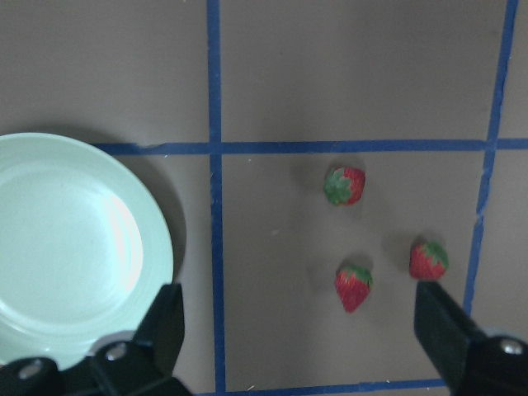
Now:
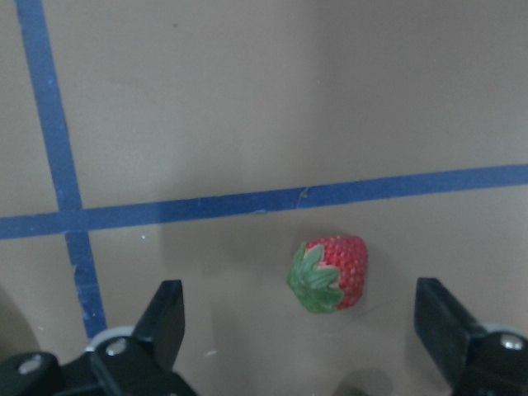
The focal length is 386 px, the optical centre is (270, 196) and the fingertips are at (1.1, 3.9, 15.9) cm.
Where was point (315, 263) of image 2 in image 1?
[339, 176]
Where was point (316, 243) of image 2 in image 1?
[340, 167]
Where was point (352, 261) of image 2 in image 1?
[358, 178]
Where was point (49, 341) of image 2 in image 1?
[190, 213]
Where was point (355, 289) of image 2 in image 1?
[358, 192]
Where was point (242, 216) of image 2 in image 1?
[301, 154]
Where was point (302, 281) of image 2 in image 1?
[332, 185]
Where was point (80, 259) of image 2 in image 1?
[215, 169]
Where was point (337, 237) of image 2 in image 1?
[350, 169]
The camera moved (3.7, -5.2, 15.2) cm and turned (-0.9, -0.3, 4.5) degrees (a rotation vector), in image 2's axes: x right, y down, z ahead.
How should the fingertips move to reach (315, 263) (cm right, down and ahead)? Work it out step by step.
Match in image 1: (339, 176)
Lens distortion: small
With the camera's turn undone = (339, 176) rotated by (0.9, 0.3, -4.5) degrees = (339, 164)
Shift in y = 164 - 263 = -99 px
Pixels from centre = 164 - 196 = -32 px
Depth = (focal length * move down - pixels from centre * move ahead) / shift = (386 * (-5.2) - (-32) * 15.2) / (-99) = (-2007.2 - (-486.4)) / (-99) = -1520.8 / (-99) = 15.4 cm
Right of the camera = (x - centre x) * depth / focal length = (315 - 270) * 15.4 / 386 = 1.8 cm
Down from the camera = (y - centre y) * depth / focal length = (263 - 196) * 15.4 / 386 = 2.7 cm
From the fingertips = (right, down, depth) - fingertips = (1.8, 2.7, 15.4) - (1.1, 3.9, 15.9) = (0.7, -1.2, -0.5) cm
Between the fingers? maybe
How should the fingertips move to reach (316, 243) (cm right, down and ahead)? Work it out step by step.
Match in image 1: (340, 167)
Lens distortion: small
With the camera's turn undone = (340, 167) rotated by (0.9, 0.3, -4.5) degrees = (339, 155)
Shift in y = 155 - 243 = -88 px
Pixels from centre = 155 - 196 = -41 px
Depth = (focal length * move down - pixels from centre * move ahead) / shift = (386 * (-5.2) - (-41) * 15.2) / (-88) = (-2007.2 - (-623.2)) / (-88) = -1384 / (-88) = 15.7 cm
Right of the camera = (x - centre x) * depth / focal length = (316 - 270) * 15.7 / 386 = 1.9 cm
Down from the camera = (y - centre y) * depth / focal length = (243 - 196) * 15.7 / 386 = 1.9 cm
From the fingertips = (right, down, depth) - fingertips = (1.9, 1.9, 15.7) - (1.1, 3.9, 15.9) = (0.8, -2.0, -0.2) cm
Between the fingers? no
